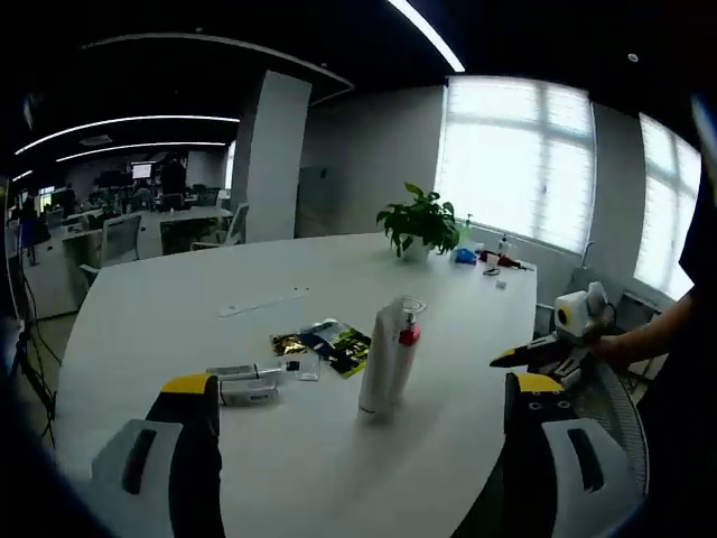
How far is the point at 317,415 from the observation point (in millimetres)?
280

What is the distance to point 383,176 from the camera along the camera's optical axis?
2921 millimetres

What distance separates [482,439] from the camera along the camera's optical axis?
24.1 cm

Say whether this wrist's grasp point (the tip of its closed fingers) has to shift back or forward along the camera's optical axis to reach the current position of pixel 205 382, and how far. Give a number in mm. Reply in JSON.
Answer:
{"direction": "back", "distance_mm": 40}

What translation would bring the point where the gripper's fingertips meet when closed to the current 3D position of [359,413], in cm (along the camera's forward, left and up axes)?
(16.9, 0.3, -15.6)

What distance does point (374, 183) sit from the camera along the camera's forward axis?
302.1cm

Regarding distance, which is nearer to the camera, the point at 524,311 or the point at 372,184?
the point at 524,311

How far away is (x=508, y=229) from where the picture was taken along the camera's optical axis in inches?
81.33

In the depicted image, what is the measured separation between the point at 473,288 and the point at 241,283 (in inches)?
32.58

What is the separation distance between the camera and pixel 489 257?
116.3 cm

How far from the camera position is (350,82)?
2.690 m

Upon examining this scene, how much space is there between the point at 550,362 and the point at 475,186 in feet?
7.844

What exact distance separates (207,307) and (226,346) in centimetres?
17.3

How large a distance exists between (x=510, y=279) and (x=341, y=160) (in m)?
3.062

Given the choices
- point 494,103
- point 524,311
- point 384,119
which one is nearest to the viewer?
point 524,311

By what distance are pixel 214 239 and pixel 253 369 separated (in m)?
3.189

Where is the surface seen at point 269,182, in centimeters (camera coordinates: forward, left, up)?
(276.7, 121.6, 112.0)

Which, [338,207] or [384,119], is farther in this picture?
[338,207]

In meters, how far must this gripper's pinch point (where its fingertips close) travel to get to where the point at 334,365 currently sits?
0.287

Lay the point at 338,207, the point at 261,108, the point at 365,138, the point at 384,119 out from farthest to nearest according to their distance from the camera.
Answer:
the point at 338,207 > the point at 365,138 > the point at 384,119 > the point at 261,108

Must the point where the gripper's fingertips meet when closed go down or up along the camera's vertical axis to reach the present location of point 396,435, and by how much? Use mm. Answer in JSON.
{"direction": "down", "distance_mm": 175}

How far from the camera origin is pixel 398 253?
1.081 metres

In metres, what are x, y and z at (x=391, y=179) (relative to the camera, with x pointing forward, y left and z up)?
(2.857, -0.363, 1.126)

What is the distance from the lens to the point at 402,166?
2720 millimetres

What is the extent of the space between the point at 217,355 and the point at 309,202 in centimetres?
387.4

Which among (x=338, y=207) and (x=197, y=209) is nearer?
(x=197, y=209)

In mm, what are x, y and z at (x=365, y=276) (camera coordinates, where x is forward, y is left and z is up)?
(844, -10, -28)
